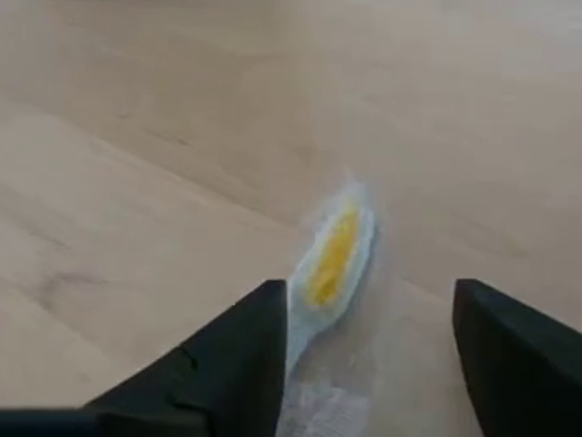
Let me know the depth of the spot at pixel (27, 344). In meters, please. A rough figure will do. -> About 0.13 m
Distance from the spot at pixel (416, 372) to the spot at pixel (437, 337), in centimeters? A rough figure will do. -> About 1 cm
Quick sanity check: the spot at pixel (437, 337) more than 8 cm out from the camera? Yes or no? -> Yes
